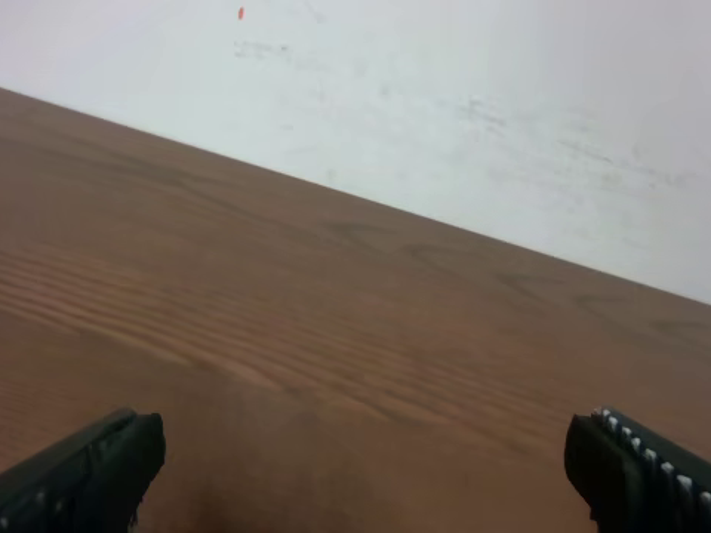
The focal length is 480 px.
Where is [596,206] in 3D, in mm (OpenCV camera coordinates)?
(301, -75, 593)

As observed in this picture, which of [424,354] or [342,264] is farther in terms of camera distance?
[342,264]

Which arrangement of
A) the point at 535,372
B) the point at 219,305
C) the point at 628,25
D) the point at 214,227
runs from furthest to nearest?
the point at 628,25 > the point at 214,227 > the point at 535,372 > the point at 219,305

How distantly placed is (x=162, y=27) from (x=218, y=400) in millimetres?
446

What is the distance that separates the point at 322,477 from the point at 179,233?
26.3 centimetres

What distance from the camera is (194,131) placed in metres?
0.59

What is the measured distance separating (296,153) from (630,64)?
1.279 feet

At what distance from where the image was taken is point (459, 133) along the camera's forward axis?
1.856 feet

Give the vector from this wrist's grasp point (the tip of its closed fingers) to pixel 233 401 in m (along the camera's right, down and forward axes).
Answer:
(-0.077, 0.050, 0.205)

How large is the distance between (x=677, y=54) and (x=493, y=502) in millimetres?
506

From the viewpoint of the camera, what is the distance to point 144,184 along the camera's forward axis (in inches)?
19.39

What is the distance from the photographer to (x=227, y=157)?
23.85 inches

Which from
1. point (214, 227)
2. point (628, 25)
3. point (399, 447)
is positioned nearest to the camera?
point (399, 447)

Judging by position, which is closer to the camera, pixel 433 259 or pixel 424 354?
pixel 424 354

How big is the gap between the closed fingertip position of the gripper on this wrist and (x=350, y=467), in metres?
0.21

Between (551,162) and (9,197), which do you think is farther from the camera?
(551,162)

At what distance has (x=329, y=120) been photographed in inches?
22.55

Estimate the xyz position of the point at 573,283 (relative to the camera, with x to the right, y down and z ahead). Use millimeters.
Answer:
(266, 21, 577)

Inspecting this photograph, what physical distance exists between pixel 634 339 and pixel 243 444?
42.7 centimetres

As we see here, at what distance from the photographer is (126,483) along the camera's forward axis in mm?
87

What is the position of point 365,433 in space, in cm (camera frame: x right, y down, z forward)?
(0.6, 10.7, 30.7)

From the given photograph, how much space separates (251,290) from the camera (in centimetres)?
39.7

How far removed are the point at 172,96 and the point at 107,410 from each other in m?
0.42

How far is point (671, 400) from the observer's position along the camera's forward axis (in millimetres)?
427

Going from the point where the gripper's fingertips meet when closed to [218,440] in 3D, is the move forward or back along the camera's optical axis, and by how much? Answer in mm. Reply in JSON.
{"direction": "forward", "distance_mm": 180}

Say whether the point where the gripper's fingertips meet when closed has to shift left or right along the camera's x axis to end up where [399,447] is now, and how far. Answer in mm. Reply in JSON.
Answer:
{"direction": "right", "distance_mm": 26}

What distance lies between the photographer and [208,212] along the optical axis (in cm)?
48.2
